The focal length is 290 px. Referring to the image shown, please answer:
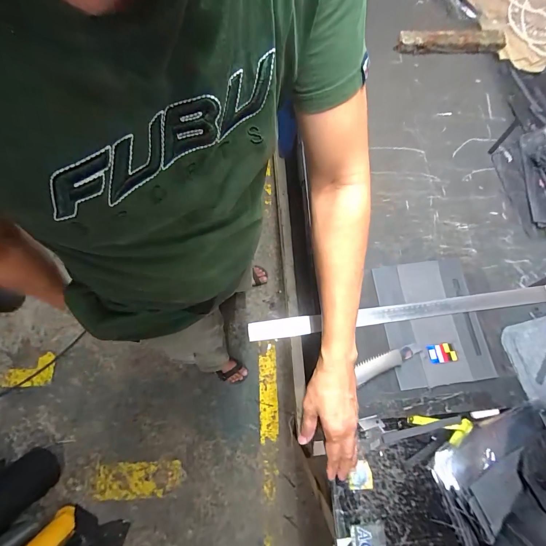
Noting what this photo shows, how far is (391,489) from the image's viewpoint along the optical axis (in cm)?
46.7

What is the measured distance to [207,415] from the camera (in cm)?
126.9

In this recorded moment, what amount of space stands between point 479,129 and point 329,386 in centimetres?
71.4

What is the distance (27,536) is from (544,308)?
1.857 meters

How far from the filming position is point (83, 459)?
123.5cm

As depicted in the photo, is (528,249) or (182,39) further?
(528,249)

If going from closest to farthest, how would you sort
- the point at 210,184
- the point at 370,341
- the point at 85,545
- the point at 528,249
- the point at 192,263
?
the point at 210,184, the point at 192,263, the point at 370,341, the point at 528,249, the point at 85,545

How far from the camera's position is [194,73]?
0.661 feet

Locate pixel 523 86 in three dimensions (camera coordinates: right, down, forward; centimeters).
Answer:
(66.7, -49.6, 76.7)

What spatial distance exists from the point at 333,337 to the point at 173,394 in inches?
45.51

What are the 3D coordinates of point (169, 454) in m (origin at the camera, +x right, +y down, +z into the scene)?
(-0.445, 0.776, 1.236)

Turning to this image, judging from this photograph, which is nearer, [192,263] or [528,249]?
[192,263]

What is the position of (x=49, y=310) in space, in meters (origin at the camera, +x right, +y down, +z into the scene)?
(-1.087, 0.183, 1.402)

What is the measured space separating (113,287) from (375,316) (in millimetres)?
431

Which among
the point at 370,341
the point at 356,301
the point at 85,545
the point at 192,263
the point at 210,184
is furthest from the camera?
the point at 85,545

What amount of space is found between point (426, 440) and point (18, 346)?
5.529ft

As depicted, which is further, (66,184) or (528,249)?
(528,249)

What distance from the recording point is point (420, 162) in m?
0.655

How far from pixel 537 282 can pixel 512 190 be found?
210 millimetres

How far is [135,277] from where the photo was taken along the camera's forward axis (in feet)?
1.222

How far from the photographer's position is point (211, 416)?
1.267 metres

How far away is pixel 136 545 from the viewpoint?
1157 millimetres

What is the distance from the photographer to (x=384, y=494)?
0.465 metres
